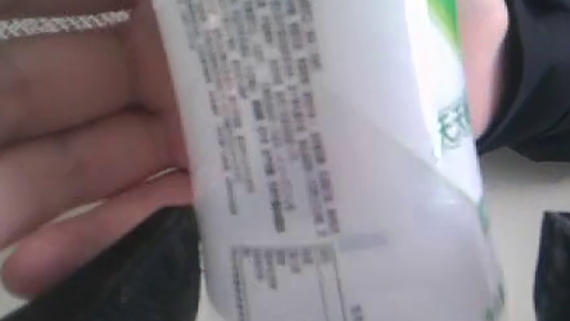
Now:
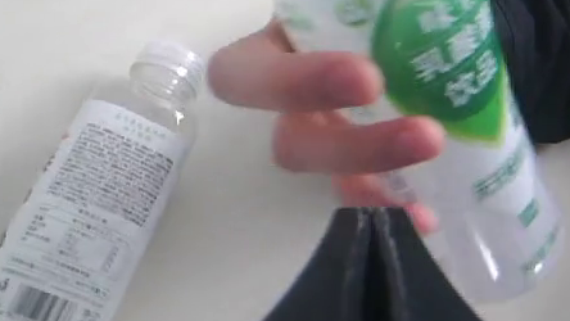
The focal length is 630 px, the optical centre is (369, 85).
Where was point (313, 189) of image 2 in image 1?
hidden
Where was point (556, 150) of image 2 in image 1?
out of view
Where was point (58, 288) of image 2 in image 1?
out of view
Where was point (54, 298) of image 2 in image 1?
out of view
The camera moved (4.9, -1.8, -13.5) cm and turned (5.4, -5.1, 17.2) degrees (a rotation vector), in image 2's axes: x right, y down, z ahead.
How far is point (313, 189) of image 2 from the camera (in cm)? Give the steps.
In image 1: hidden, so can't triangulate
Depth ≈ 42.7 cm
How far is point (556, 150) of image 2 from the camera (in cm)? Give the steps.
In image 1: out of view, so can't triangulate
Depth ≈ 54.5 cm
